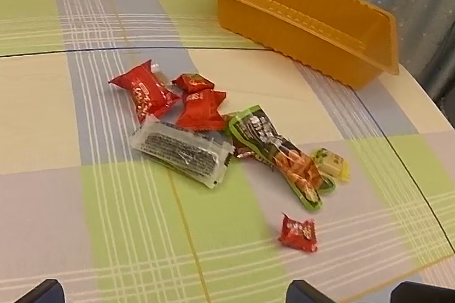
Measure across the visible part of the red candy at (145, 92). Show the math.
Physical size ≈ 5.6 cm
Edges: (129, 70), (162, 114)
Size in pixels = sqrt((162 - 129)^2 + (114 - 70)^2) = 55 px
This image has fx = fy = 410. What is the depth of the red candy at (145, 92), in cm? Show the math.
Distance = focal length * physical size / size in pixels = 410 * 5.6 / 55 = 41.7 cm
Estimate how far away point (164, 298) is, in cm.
29.3
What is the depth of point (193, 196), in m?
0.355
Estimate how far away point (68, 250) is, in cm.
30.2
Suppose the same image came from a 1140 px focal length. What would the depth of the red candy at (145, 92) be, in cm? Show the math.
Distance = focal length * physical size / size in pixels = 1140 * 5.6 / 55 = 116.1 cm
